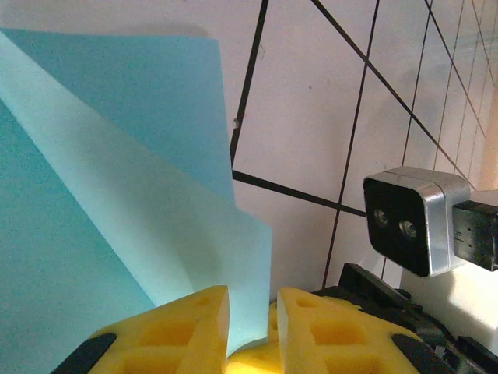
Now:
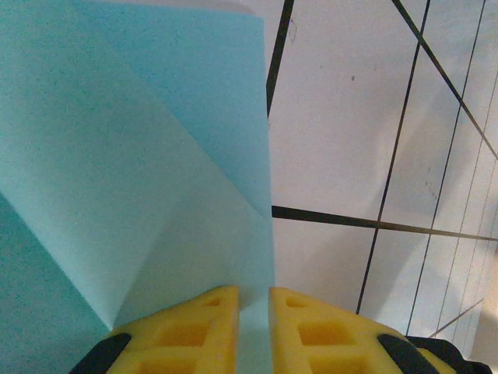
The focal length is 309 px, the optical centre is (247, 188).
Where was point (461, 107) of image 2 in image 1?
[411, 118]
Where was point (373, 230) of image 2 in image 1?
[334, 210]
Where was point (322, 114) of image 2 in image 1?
[286, 111]
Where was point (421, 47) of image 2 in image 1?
[368, 67]
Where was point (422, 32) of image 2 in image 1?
[368, 57]
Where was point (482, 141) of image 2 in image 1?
[437, 150]
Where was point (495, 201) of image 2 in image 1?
hidden
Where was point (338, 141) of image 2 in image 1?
[300, 133]
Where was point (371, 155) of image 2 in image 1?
[329, 148]
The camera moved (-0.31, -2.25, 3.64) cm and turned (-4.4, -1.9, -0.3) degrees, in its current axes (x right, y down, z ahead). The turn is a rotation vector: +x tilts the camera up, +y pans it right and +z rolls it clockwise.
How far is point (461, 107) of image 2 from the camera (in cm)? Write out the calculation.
In image 1: (411, 118)
Lens distortion: small
Corrected for the turn = (411, 118) rotated by (4.4, 1.9, 0.3) degrees = (428, 92)
Disparity in x = 428 - 461 = -33 px
Pixels from centre = 428 - 247 = 181 px
Depth = (focal length × move right - pixels from centre × move ahead) / disparity = (309 × (-0.31) - 181 × 3.64) / (-33) = (-95.79 - 658.84) / (-33) = -754.63 / (-33) = 22.9 cm
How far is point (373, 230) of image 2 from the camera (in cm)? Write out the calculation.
In image 1: (334, 210)
Lens distortion: small
Corrected for the turn = (334, 210) rotated by (4.4, 1.9, 0.3) degrees = (345, 187)
Disparity in y = 187 - 230 = -43 px
Pixels from centre = 187 - 188 = -1 px
Depth = (focal length × move down - pixels from centre × move ahead) / disparity = (309 × (-2.25) - (-1) × 3.64) / (-43) = (-695.25 - (-3.64)) / (-43) = -691.61 / (-43) = 16.1 cm
